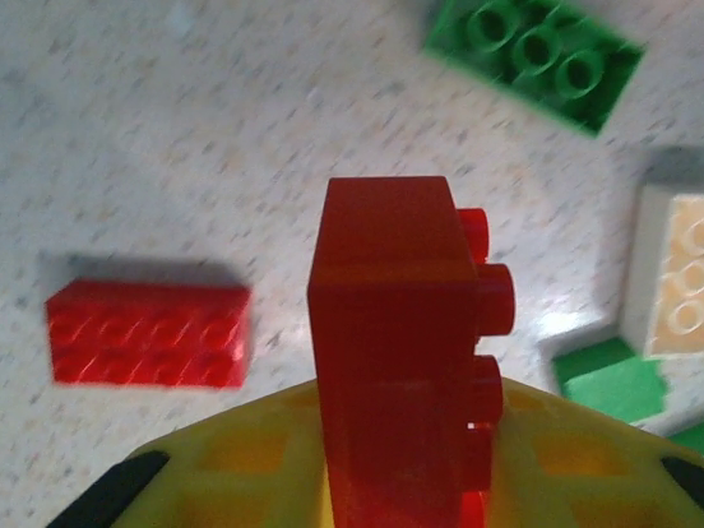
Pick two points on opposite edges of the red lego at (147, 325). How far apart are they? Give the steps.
Actual span ≈ 3.4 cm
Endpoints: (146, 384), (149, 284)
Span in the image = √((149 - 146)² + (384 - 284)²) = 100 px
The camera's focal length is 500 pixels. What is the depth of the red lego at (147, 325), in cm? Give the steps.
Depth = focal length × actual span / span in the image = 500 × 3.4 / 100 = 17.0 cm
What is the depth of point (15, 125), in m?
0.16
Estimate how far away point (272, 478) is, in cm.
5.8
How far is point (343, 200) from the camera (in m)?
0.08
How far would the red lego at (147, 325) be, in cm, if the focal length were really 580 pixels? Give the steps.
Depth = focal length × actual span / span in the image = 580 × 3.4 / 100 = 19.7 cm
